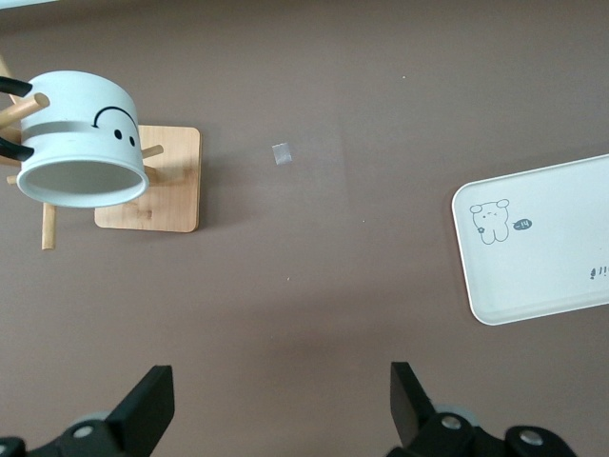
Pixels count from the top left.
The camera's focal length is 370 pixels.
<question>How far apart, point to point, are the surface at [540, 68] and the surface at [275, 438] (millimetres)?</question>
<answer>About 695 mm, straight-line.</answer>
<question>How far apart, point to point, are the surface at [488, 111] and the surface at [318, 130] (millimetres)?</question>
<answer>About 257 mm, straight-line.</answer>
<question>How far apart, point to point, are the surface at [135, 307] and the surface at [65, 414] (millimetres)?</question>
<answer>About 210 mm, straight-line.</answer>
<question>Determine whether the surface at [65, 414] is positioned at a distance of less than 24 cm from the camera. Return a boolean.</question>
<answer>false</answer>
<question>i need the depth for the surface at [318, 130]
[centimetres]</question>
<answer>That's 55.9 cm.</answer>
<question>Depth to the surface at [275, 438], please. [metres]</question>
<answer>It's about 0.577 m away.</answer>
